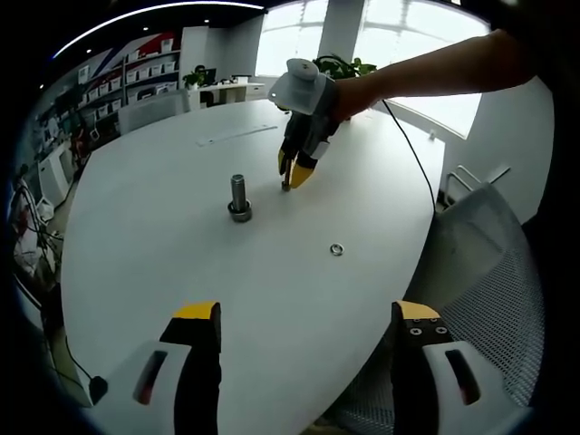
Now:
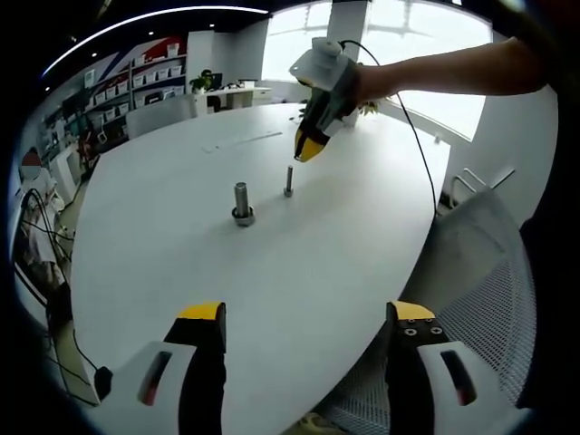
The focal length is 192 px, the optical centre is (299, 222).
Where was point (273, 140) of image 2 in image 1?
[268, 133]
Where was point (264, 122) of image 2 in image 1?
[258, 117]
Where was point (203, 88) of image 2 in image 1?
[196, 84]
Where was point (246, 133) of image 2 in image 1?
[240, 127]
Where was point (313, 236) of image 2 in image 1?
[313, 233]
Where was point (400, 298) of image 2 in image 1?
[404, 298]
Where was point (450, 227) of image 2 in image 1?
[448, 226]
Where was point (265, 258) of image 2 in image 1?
[263, 256]
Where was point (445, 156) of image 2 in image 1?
[440, 154]
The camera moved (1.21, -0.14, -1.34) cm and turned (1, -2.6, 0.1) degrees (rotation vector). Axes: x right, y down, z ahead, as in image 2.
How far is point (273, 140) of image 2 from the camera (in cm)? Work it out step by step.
Same point in image 1: (268, 133)
Lens distortion: too large to triangulate
Depth by eye ≈ 59.4 cm
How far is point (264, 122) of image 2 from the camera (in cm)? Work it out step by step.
Same point in image 1: (258, 117)
Lens distortion: too large to triangulate
Depth by eye ≈ 77.1 cm
